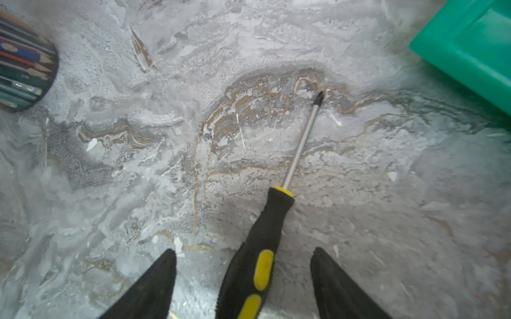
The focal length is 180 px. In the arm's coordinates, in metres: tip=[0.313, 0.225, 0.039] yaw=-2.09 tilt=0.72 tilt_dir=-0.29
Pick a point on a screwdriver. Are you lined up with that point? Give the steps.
Screwdriver: pixel (247, 279)
Where the gripper would land if lowered vertically: (244, 254)
Gap right in the image ~ 0.002 m
Gap up in the image ~ -0.012 m
Image right, in the arm's axes = (cos(yaw), sin(yaw)) = (cos(-2.09), sin(-2.09)) = (-0.496, -0.868)
Image up, in the arm's axes = (-sin(yaw), cos(yaw)) = (0.868, -0.496)
Move = gap right * image right + gap up * image up = 0.002 * (-0.496, -0.868) + (-0.012) * (0.868, -0.496) = (-0.011, 0.004) m
Target = tip + move = (0.313, 0.225) + (-0.011, 0.004) = (0.302, 0.229) m
Length of the move = sqrt((-0.011)**2 + 0.004**2) = 0.012 m
Lined up (within 0.02 m)? 0.012 < 0.02, so yes
